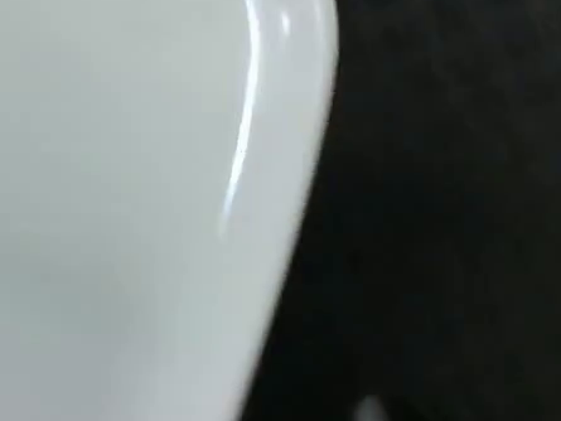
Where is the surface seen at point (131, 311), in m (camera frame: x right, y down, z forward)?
(-0.032, 0.022, 0.246)

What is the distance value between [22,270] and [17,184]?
0.019m

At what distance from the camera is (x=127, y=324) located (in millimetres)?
246

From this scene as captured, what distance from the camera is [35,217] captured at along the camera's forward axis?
0.243 metres

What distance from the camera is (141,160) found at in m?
0.240

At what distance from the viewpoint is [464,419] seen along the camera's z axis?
245 mm

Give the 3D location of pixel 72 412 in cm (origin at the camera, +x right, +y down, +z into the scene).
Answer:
(-4.6, 4.5, 25.0)

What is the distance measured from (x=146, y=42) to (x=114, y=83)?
1.1 cm

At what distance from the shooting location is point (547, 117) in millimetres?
234

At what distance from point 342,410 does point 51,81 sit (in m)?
0.093

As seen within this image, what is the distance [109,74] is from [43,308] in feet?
0.175

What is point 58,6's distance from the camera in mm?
235

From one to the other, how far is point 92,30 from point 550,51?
0.091m

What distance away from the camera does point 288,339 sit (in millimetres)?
243

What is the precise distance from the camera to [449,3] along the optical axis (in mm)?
232

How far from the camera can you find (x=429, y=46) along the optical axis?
0.233 metres

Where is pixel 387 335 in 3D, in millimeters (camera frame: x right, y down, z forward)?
(22, 26, 242)

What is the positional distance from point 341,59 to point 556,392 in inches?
3.15
